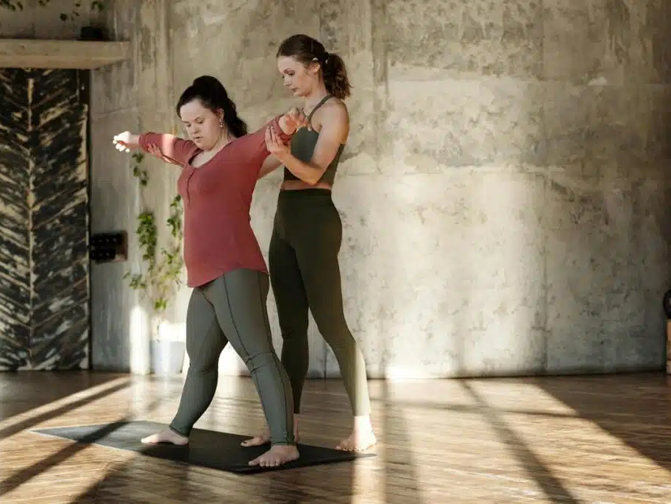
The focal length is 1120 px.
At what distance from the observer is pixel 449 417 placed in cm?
521

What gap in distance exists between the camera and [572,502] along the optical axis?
9.60 ft

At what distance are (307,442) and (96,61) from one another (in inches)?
224

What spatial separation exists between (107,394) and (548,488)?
13.8 ft

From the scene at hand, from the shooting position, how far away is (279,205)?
13.6 ft

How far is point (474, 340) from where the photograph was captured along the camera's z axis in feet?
24.9

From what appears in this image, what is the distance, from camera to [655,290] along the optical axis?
26.1 ft

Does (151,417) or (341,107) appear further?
(151,417)

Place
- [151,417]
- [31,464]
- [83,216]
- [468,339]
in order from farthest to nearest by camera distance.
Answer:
[83,216]
[468,339]
[151,417]
[31,464]

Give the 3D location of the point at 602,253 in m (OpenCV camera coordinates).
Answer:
(1.86, 0.01, 7.80)

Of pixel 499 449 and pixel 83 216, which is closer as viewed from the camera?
pixel 499 449

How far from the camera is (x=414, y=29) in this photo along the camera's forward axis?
765 cm

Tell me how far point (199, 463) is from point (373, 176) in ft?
13.4

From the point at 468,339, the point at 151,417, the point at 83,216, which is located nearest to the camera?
the point at 151,417

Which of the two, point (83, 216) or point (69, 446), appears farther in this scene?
point (83, 216)

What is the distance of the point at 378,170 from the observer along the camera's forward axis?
759 centimetres

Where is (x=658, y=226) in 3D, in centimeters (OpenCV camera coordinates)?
(230, -18, 796)

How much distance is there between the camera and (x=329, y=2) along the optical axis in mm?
7727

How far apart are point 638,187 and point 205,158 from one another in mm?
4693

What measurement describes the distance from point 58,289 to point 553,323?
427 cm

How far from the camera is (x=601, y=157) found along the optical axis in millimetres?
7810

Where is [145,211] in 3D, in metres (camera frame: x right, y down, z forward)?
(-1.51, -0.32, 8.91)

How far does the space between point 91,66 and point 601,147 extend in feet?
14.1
